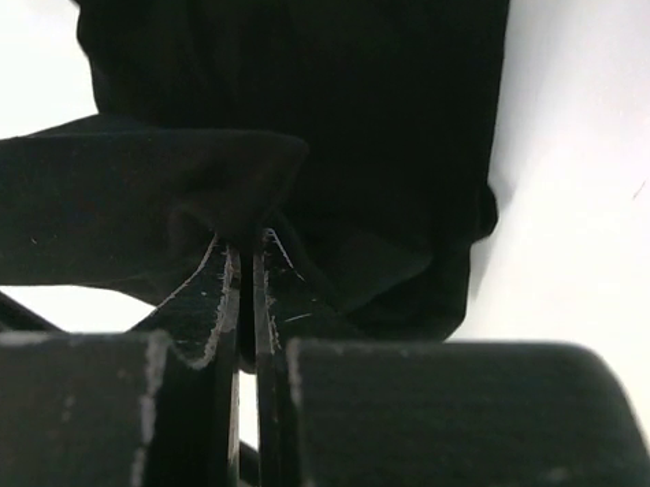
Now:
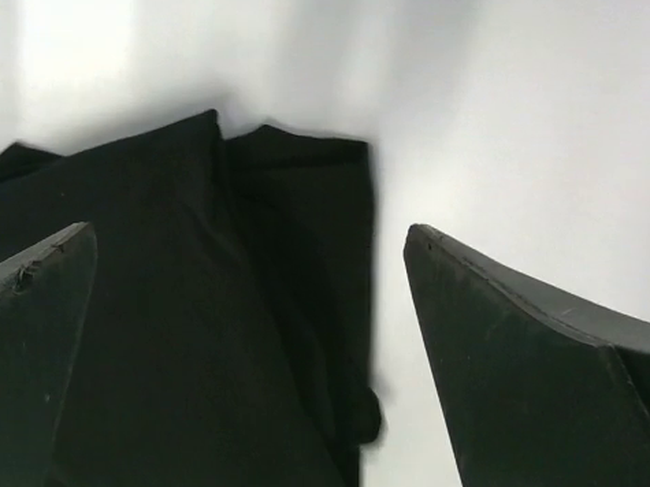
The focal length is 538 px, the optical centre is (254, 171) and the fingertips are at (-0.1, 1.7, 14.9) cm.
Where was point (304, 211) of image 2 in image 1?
out of view
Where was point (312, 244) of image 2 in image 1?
[433, 7]
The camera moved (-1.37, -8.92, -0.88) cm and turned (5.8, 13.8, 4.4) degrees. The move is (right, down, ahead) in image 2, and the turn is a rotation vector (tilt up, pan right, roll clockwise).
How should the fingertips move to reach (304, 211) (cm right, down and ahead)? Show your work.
In image 1: out of view, so can't triangulate
Depth ~ 26.2 cm
Right of the camera = (x - centre x) * depth / focal length = (304 - 254) * 26.2 / 538 = 2.4 cm
Down from the camera = (y - centre y) * depth / focal length = (211 - 171) * 26.2 / 538 = 1.9 cm
From the fingertips = (right, down, depth) - fingertips = (2.4, 1.9, 26.2) - (-0.1, 1.7, 14.9) = (2.5, 0.2, 11.3) cm
Would closing now pinch that exact spot? no
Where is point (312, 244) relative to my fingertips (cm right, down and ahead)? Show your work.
In image 1: (433, 7)
Lens distortion: small
Corrected for the turn = (433, 7) rotated by (-5.8, -13.8, -4.4) degrees = (285, 64)
Parallax in y = 64 - 244 = -180 px
Pixels from centre = 64 - 171 = -107 px
Depth = (focal length * move down - pixels from centre * move ahead) / parallax = (538 * (-8.92) - (-107) * (-0.88)) / (-180) = (-4798.96 - 94.16) / (-180) = -4893.12 / (-180) = 27.2 cm
Right of the camera = (x - centre x) * depth / focal length = (312 - 254) * 27.2 / 538 = 2.9 cm
Down from the camera = (y - centre y) * depth / focal length = (244 - 171) * 27.2 / 538 = 3.7 cm
From the fingertips = (right, down, depth) - fingertips = (2.9, 3.7, 27.2) - (-0.1, 1.7, 14.9) = (3.0, 2.0, 12.3) cm
Would closing now pinch that exact spot? no
